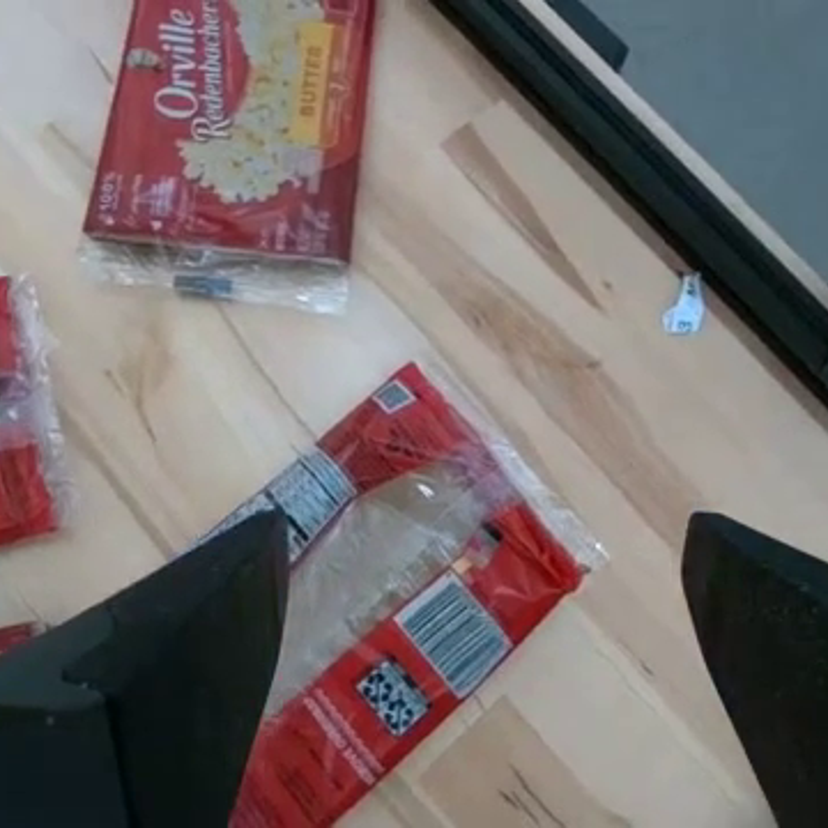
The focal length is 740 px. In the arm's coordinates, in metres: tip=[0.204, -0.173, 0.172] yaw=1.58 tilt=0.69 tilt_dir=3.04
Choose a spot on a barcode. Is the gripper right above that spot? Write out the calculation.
Barcode: pixel (461, 640)
Spot straight below the gripper: (409, 621)
Error right in the picture ≈ 0.019 m
Error up in the picture ≈ -0.007 m
Picture right, in the arm's axes = (cos(yaw), sin(yaw)) = (cos(1.58), sin(1.58)) = (-0.009, 1.000)
Picture up, in the arm's axes = (-sin(yaw), cos(yaw)) = (-1.000, -0.009)
Move = error right × picture right + error up × picture up = 0.019 × (-0.009, 1.000) + (-0.007) × (-1.000, -0.009) = (0.007, 0.019) m
Goal = tip + move = (0.204, -0.173) + (0.007, 0.019) = (0.211, -0.154) m
Length of the move = √(0.007² + 0.019²) = 0.02025 m
Lined up (within 0.02 m)? 0.02025 ≥ 0.02, so no
